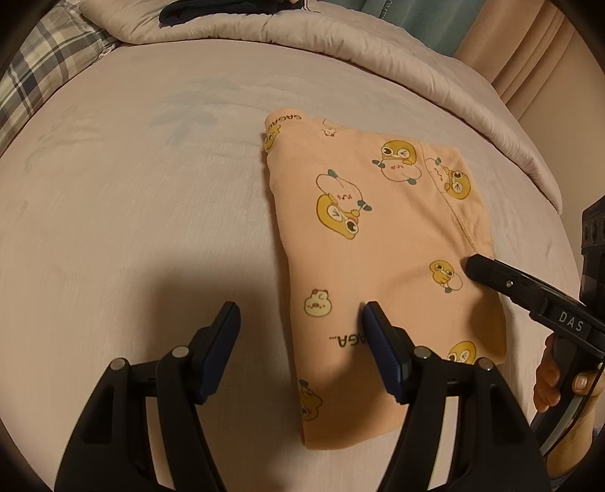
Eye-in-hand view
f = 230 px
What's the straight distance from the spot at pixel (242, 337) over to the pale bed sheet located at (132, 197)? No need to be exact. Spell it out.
twelve centimetres
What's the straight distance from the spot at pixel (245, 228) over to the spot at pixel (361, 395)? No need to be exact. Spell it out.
eleven centimetres
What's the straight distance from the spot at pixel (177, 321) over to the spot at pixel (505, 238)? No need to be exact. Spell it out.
thirty-five centimetres
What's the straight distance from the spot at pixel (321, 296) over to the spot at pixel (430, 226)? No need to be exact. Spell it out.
ten centimetres
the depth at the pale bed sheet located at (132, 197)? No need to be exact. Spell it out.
thirteen centimetres
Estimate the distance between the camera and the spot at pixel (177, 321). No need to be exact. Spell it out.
eleven centimetres
